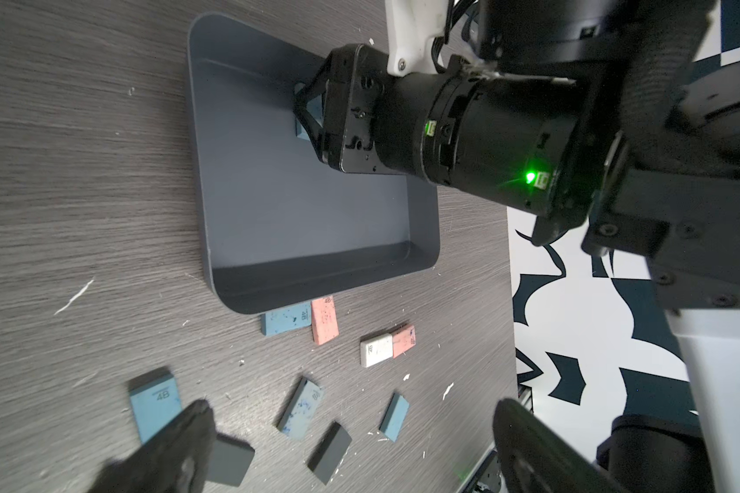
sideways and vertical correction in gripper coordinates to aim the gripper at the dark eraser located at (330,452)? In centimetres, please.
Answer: Aligning the claw with the dark eraser located at (330,452) in the tool frame takes 1.7 cm to the left and 20.1 cm down.
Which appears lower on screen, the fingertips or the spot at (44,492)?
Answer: The spot at (44,492) is lower in the camera image.
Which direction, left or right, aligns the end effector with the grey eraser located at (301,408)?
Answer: Left!
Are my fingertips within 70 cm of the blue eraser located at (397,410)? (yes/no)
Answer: yes
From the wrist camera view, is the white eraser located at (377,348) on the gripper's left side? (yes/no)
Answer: no
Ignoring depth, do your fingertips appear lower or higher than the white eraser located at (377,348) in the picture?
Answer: The fingertips are lower in the picture.
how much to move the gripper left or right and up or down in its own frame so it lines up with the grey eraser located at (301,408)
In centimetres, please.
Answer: Aligning the claw with the grey eraser located at (301,408) in the tool frame takes 4.1 cm to the left and 14.6 cm down.
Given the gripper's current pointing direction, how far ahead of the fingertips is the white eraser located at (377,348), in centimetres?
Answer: 18.7 cm from the fingertips.
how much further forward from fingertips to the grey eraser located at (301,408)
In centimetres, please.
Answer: 11.2 cm in the pointing direction.
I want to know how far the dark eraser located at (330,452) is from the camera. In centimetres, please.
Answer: The depth is 28.3 cm.
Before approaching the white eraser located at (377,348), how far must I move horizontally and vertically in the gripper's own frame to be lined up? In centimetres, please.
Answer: Go 3.3 cm to the right and 15.2 cm down.
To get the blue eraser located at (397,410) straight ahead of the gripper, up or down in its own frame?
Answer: To aim directly at the blue eraser located at (397,410), the end effector must shift, in its own frame, down.
